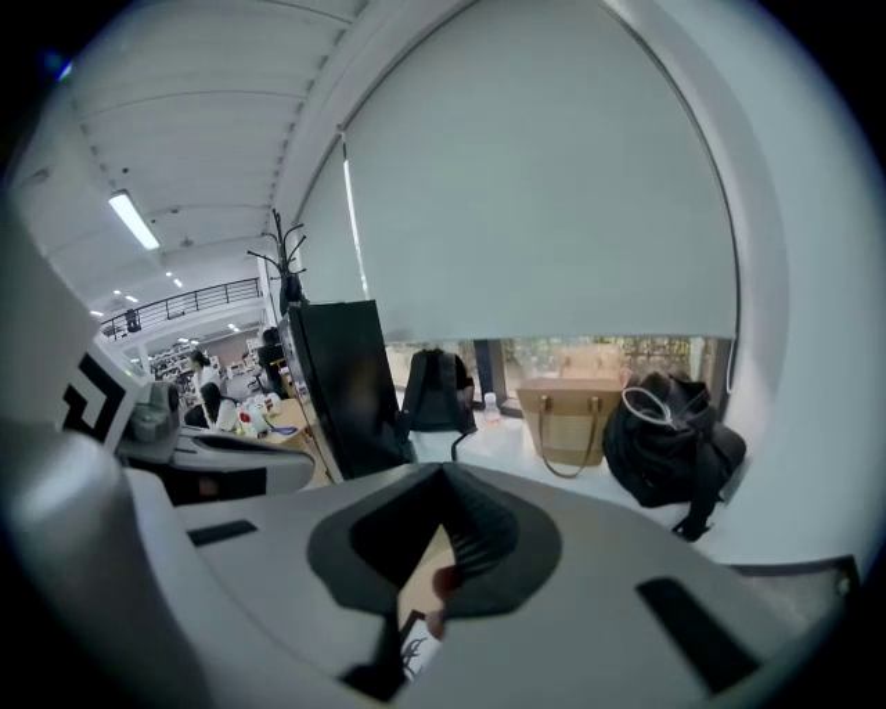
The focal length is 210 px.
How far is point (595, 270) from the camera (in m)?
0.500
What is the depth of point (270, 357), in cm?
195.4
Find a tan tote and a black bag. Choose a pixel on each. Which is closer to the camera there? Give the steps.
Tan tote: at (564, 411), depth ≈ 55.6 cm
Black bag: at (438, 398), depth ≈ 94.7 cm
Comparison: 55.6 < 94.7
Closer: tan tote
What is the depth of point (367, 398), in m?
0.901
